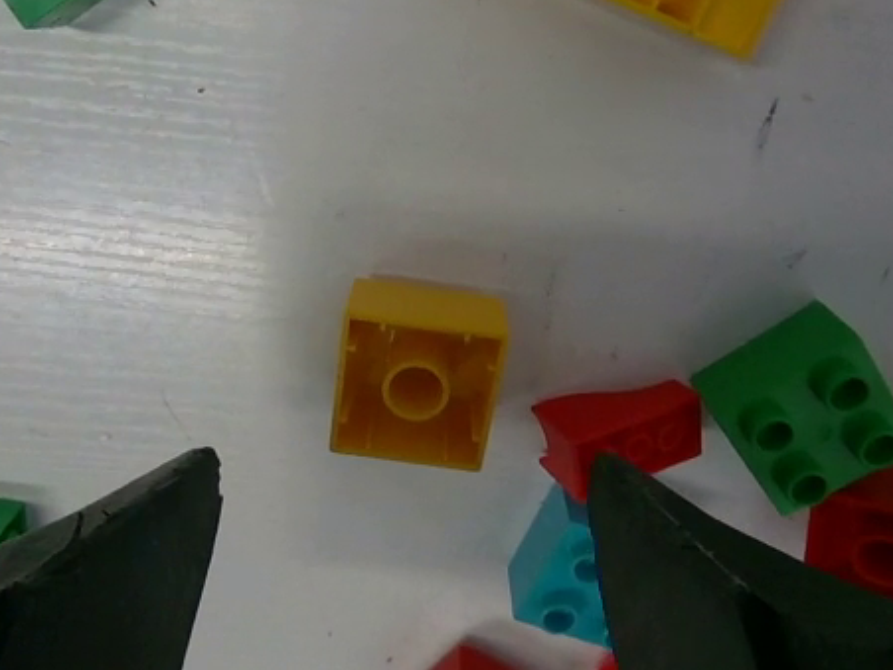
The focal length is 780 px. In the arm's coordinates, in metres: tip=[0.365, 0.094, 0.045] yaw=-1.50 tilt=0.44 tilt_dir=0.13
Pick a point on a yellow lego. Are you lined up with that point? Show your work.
Yellow lego: at (423, 346)
Spot straight below the gripper: (404, 435)
Error right in the picture: about 0.004 m
Error up in the picture: about 0.020 m
Picture right, in the arm's axes = (cos(yaw), sin(yaw)) = (cos(-1.50), sin(-1.50)) = (0.071, -0.997)
Picture up, in the arm's axes = (-sin(yaw), cos(yaw)) = (0.997, 0.071)
Move = error right * picture right + error up * picture up = 0.004 * (0.071, -0.997) + 0.020 * (0.997, 0.071) = (0.020, -0.003) m
New position = tip + move = (0.365, 0.094) + (0.020, -0.003) = (0.385, 0.091) m
Distance to move = sqrt(0.020^2 + (-0.003)^2) = 0.02022 m
Lined up (within 0.02 m)? 0.02022 >= 0.02, so no
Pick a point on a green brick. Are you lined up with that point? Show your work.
Green brick: at (801, 402)
Spot straight below the gripper: (404, 435)
Error right in the picture: about 0.080 m
Error up in the picture: about 0.008 m
Picture right, in the arm's axes = (cos(yaw), sin(yaw)) = (cos(-1.50), sin(-1.50)) = (0.071, -0.997)
Picture up, in the arm's axes = (-sin(yaw), cos(yaw)) = (0.997, 0.071)
Move = error right * picture right + error up * picture up = 0.080 * (0.071, -0.997) + 0.008 * (0.997, 0.071) = (0.014, -0.079) m
New position = tip + move = (0.365, 0.094) + (0.014, -0.079) = (0.379, 0.015) m
Distance to move = sqrt(0.014^2 + (-0.079)^2) = 0.080 m
Lined up (within 0.02 m)? 0.080 >= 0.02, so no
